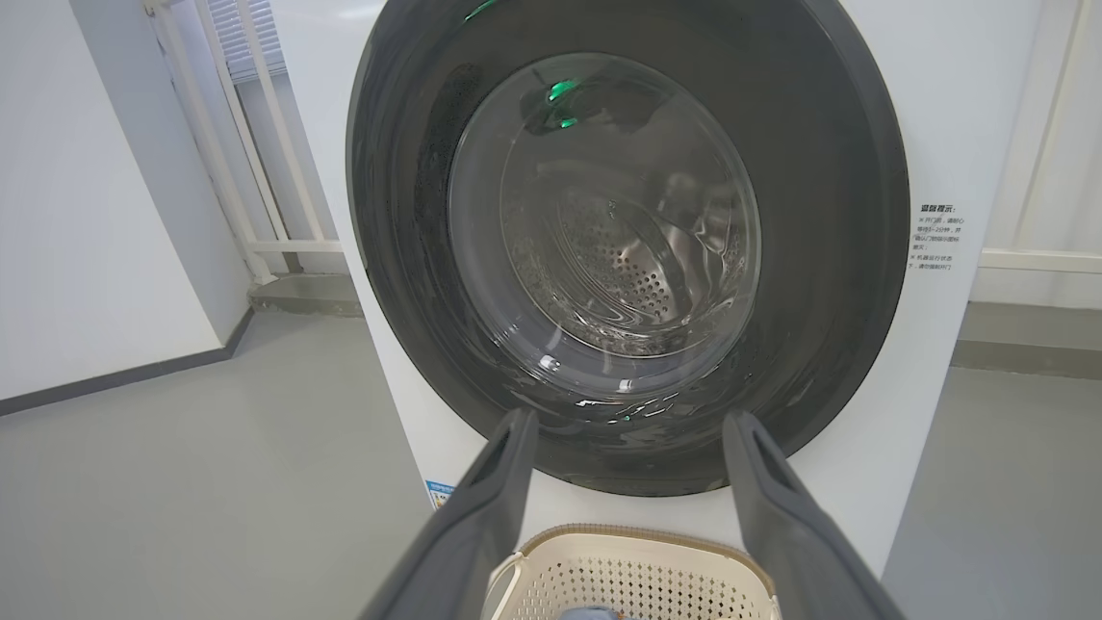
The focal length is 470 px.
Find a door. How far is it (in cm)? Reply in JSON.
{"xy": [828, 240], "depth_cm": 31.4}
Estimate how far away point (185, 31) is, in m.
1.28
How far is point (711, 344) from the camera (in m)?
0.42
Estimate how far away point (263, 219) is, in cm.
148.7
